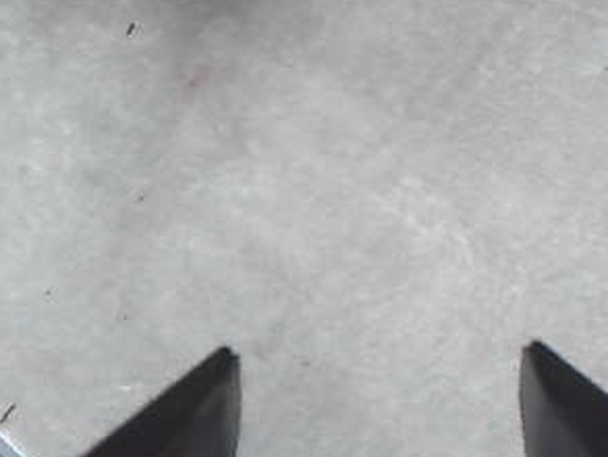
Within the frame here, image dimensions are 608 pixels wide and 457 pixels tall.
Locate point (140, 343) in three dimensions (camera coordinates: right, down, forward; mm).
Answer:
(-58, 41, 346)

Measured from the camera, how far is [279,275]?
33.2 cm

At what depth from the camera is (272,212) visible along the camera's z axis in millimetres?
340

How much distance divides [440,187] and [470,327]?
0.161 ft

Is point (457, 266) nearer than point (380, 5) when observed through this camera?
Yes

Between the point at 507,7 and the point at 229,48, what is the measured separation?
0.364 ft

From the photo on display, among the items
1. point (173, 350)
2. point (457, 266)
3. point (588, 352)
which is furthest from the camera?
point (173, 350)

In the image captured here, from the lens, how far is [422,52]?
0.337 meters

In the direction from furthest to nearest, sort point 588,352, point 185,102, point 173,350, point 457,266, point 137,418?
point 185,102 → point 173,350 → point 457,266 → point 588,352 → point 137,418

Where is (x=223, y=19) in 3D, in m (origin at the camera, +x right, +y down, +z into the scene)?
(-0.033, -0.084, 0.375)

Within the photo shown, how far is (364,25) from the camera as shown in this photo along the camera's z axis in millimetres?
349

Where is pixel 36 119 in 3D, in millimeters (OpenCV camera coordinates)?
(-110, -46, 395)

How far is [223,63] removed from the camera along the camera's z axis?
0.368 metres

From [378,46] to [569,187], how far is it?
0.091 m

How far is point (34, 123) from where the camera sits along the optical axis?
1.295 feet

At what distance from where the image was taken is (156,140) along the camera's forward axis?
36.9 cm

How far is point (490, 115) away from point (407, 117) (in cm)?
3.0

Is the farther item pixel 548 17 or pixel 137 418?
pixel 548 17

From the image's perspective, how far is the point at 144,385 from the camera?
0.340 meters

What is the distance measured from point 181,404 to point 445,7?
0.262 m

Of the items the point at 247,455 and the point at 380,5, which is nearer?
the point at 247,455

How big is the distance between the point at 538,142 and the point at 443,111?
0.119ft

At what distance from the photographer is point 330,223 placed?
0.331m
